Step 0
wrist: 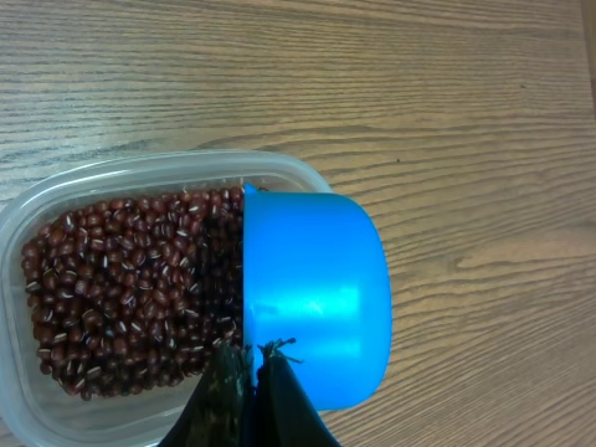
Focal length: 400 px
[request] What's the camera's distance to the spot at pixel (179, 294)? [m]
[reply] Roughly 0.181 m.
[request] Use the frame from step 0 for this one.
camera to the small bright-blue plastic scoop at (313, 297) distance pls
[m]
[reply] Roughly 0.117 m.
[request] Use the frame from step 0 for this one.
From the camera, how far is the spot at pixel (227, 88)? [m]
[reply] Roughly 0.255 m.
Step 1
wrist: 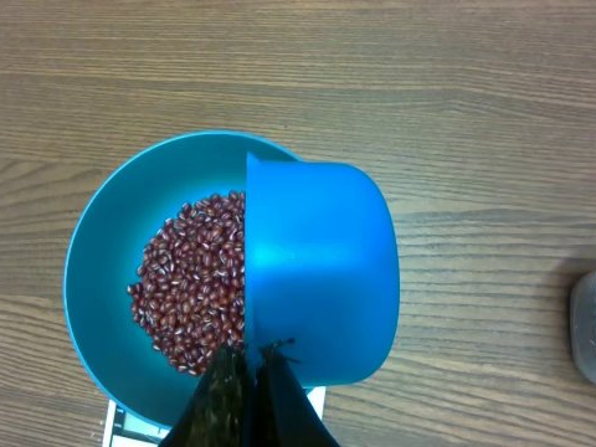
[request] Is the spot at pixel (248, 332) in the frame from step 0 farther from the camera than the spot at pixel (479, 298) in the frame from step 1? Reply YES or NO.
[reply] NO.
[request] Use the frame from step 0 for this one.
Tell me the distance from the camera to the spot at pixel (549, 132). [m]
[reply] Roughly 0.435 m.
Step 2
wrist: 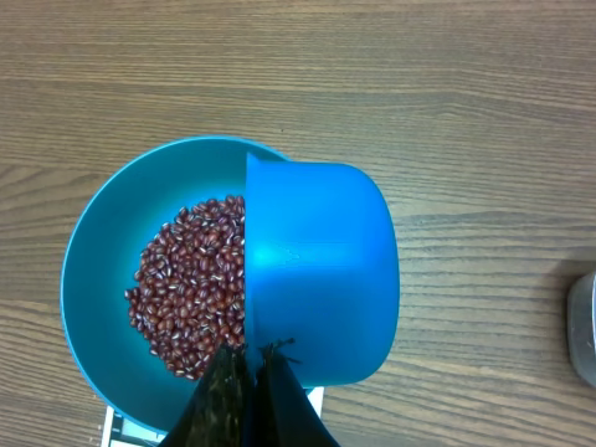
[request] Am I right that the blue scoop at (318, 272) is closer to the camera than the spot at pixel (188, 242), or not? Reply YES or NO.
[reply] YES.
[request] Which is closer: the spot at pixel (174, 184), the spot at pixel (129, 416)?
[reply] The spot at pixel (129, 416).
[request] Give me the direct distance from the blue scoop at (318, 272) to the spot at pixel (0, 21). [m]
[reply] Roughly 0.477 m.
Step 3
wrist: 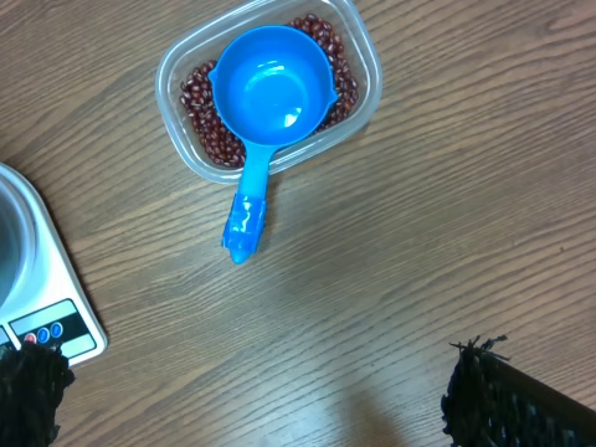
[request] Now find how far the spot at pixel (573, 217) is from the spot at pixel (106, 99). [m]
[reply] Roughly 0.436 m.
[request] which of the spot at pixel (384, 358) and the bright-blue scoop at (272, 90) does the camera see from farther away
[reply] The spot at pixel (384, 358).
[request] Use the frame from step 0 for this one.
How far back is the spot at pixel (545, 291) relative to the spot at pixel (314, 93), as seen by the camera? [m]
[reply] Roughly 0.132 m.
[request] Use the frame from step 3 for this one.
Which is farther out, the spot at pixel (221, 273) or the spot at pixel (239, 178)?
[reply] The spot at pixel (221, 273).
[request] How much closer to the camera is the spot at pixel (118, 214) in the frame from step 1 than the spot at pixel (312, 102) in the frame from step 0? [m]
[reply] 0.040 m.
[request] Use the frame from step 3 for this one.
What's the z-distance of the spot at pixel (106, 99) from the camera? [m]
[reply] Roughly 0.355 m.
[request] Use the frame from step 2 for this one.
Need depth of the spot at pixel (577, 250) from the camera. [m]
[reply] Roughly 0.320 m.
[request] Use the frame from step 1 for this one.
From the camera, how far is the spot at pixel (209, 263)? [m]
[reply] Roughly 0.262 m.
